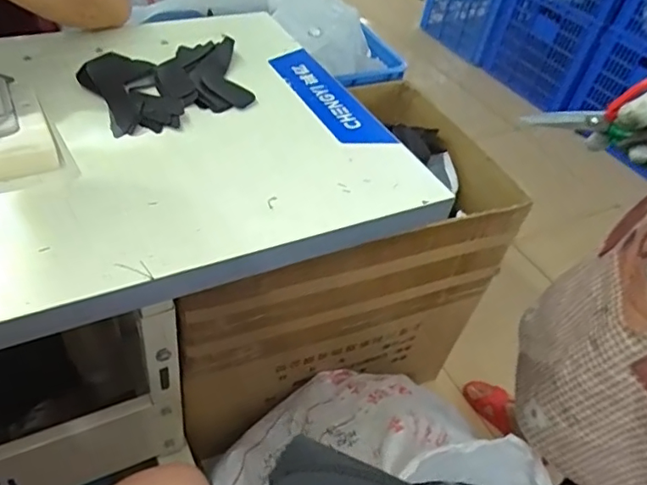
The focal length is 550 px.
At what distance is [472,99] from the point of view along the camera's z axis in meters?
2.147

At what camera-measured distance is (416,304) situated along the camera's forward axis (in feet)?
3.494

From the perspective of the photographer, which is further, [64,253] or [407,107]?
[407,107]

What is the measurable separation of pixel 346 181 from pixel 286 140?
9.9 cm

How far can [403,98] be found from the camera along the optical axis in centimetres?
119.1

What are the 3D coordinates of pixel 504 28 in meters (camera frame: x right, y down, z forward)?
(0.718, -0.856, 2.271)

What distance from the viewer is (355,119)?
743 millimetres

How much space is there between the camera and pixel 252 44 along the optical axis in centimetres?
81.9

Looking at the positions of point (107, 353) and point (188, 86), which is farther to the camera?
point (107, 353)

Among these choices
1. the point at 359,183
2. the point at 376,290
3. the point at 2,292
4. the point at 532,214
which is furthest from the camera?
the point at 532,214

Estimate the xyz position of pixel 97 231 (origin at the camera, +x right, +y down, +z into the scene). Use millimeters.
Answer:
(-226, -11, 537)

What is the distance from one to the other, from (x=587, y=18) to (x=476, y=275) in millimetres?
1462

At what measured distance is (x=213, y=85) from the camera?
72.8 cm

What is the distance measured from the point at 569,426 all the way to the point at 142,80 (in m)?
0.716

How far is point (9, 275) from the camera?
0.484 m

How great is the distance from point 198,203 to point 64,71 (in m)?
0.302

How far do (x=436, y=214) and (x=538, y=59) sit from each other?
1696 mm

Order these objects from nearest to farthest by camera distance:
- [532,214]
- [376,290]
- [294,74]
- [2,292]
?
[2,292], [294,74], [376,290], [532,214]

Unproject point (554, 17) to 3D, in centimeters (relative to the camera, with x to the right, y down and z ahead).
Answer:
(86.2, -84.5, 214.8)

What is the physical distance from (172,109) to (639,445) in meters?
0.698

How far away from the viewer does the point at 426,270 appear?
98.9 centimetres

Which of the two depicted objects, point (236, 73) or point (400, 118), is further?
point (400, 118)

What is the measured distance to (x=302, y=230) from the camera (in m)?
0.579
